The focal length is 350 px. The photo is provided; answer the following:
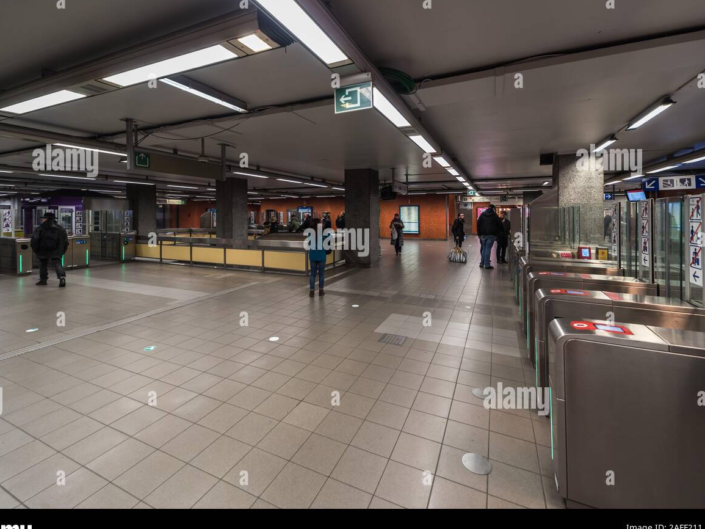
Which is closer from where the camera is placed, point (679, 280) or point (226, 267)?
point (679, 280)

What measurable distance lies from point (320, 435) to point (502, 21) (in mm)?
3824

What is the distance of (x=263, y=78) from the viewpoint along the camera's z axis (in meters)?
4.43

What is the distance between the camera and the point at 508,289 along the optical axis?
8.07 m

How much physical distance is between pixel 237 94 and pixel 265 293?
3.95m

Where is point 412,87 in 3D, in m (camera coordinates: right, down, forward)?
(0.71, -2.15, 4.34)

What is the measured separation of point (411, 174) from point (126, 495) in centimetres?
1316

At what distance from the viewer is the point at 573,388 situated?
1940mm

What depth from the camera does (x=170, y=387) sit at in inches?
127

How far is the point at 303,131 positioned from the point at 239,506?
658 cm

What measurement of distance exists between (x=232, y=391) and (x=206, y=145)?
269 inches

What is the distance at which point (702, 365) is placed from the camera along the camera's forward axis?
1.71 m

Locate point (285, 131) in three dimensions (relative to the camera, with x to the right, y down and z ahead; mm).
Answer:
(-1360, -2666, 7040)

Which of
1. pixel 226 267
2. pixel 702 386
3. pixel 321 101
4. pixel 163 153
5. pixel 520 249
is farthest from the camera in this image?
pixel 226 267

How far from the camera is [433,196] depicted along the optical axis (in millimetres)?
22766

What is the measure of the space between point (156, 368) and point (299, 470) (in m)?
2.27

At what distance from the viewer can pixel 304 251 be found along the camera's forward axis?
9826mm

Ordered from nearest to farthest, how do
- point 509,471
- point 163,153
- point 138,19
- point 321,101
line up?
point 509,471
point 138,19
point 321,101
point 163,153

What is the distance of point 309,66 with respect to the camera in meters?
4.12

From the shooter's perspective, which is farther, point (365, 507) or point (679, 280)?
point (679, 280)

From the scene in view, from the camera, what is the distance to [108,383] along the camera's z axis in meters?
3.28

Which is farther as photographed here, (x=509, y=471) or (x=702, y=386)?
(x=509, y=471)

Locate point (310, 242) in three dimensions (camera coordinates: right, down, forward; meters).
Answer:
(-0.86, -0.43, 7.02)
